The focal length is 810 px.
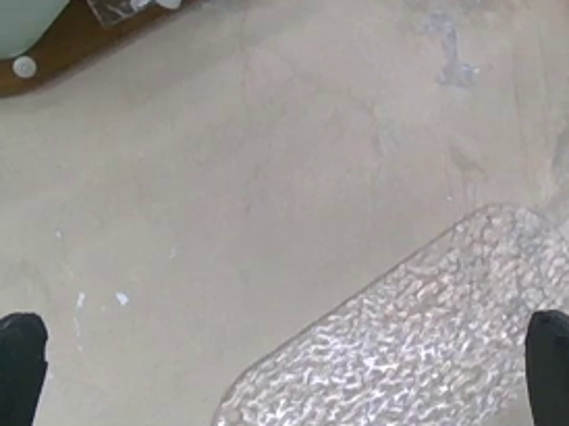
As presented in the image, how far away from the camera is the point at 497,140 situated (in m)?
0.556

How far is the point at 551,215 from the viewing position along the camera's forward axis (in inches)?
22.26

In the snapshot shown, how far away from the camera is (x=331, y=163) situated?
1.659 feet

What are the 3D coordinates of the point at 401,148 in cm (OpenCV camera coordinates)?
(7.7, -4.2, 52.7)

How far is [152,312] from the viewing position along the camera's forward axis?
1.482ft

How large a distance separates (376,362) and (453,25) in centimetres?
23.8

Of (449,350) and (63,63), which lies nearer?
(63,63)

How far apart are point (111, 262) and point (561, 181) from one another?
32.4cm

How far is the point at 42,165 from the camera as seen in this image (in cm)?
44.0

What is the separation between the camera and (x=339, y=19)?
1.711 feet

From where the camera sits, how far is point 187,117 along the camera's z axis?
0.475 m

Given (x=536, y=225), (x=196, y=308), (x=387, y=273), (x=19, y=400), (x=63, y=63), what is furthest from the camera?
(x=536, y=225)

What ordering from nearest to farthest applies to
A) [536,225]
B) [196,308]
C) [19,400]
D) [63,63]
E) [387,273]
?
[19,400], [63,63], [196,308], [387,273], [536,225]

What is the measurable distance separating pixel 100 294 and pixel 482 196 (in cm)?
26.2

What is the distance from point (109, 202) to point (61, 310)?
6.3 cm

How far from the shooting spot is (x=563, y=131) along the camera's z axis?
22.83 inches

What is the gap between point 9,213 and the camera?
0.431 meters

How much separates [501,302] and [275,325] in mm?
164

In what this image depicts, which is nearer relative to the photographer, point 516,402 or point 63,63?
point 63,63

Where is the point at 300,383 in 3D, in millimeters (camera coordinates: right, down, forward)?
(10, 100, 478)

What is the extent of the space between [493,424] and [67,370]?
0.894 ft

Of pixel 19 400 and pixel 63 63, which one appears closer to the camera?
pixel 19 400

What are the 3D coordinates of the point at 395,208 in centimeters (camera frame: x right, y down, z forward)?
(7.2, -0.3, 51.8)
